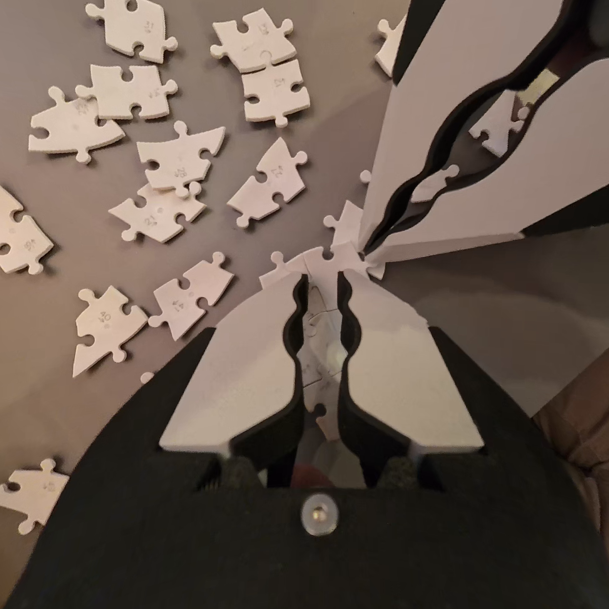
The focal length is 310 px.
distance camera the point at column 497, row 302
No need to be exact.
Around 15 cm
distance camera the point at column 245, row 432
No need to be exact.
Around 7 cm
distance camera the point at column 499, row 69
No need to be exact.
Around 7 cm
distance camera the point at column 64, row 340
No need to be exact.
Around 15 cm
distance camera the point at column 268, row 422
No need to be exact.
Around 7 cm
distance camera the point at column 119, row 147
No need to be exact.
Around 15 cm
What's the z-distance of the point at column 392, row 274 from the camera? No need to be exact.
Around 15 cm
